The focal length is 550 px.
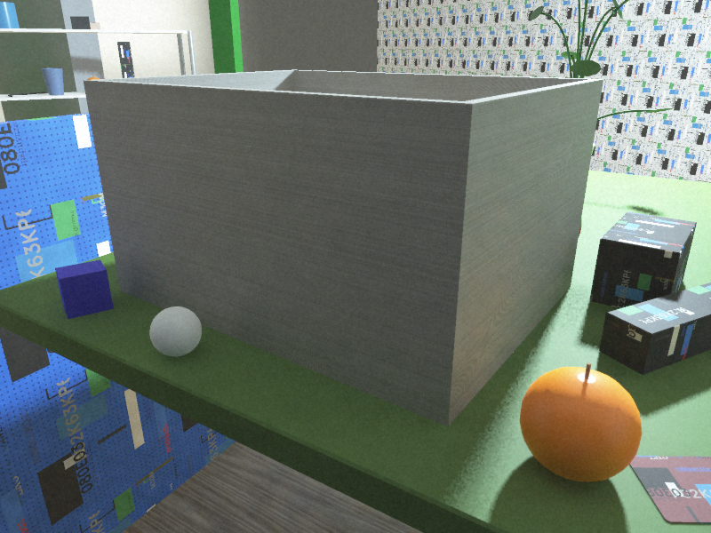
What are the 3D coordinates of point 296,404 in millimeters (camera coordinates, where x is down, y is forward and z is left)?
(104, 412, 44)

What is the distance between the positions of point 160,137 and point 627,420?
1.369 feet

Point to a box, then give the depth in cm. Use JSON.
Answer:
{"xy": [641, 259], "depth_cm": 53.6}

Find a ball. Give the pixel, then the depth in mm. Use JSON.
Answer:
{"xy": [175, 331], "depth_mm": 453}

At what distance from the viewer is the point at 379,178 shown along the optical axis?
35.8 cm

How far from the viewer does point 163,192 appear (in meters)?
0.502

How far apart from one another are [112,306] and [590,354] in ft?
1.517

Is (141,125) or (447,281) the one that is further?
(141,125)

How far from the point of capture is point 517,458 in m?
0.358

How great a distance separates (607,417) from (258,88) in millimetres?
558

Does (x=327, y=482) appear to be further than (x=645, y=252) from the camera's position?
No

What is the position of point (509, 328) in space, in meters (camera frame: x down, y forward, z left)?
(0.052, 0.458, -0.129)

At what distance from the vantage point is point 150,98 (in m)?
0.472

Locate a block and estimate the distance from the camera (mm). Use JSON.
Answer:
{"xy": [84, 289], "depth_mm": 541}

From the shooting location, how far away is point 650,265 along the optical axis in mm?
533

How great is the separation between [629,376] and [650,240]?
0.168 m

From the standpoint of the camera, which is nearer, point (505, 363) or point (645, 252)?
point (505, 363)

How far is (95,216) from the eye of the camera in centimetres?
88.2

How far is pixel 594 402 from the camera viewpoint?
0.314 metres

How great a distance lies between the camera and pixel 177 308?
46.7 cm
